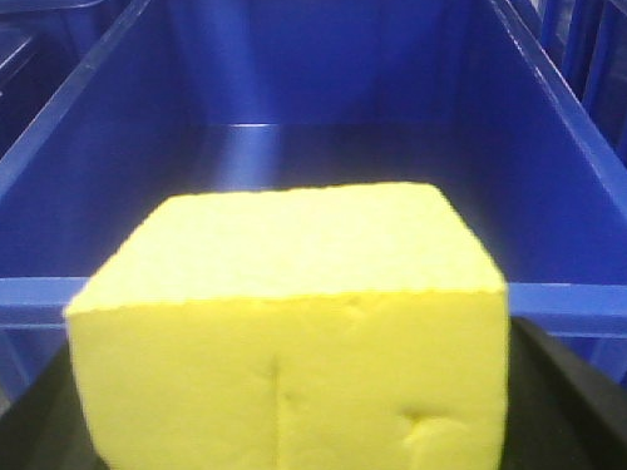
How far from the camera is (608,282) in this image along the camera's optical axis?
1.107 ft

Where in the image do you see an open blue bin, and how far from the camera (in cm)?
[602,306], 27.1 cm

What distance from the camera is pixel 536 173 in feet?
1.47

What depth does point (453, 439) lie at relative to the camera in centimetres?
8.1

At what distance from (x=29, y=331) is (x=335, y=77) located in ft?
1.59

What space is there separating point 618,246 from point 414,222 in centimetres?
27.4

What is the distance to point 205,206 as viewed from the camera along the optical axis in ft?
0.33

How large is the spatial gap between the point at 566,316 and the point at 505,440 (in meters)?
0.20

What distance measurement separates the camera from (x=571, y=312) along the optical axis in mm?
269

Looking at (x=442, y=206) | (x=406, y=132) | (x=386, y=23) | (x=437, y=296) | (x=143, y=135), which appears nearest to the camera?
(x=437, y=296)

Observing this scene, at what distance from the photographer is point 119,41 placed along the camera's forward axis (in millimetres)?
517

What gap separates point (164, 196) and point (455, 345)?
569 millimetres

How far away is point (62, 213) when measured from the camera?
404 mm

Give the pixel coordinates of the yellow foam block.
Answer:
(290, 341)

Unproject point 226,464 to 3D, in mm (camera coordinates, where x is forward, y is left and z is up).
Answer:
(81, 11, -29)

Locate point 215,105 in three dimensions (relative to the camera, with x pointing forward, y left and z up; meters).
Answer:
(0.718, 0.115, 0.152)

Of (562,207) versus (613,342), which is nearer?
(613,342)

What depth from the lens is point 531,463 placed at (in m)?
0.07

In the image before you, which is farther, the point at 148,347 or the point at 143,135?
the point at 143,135
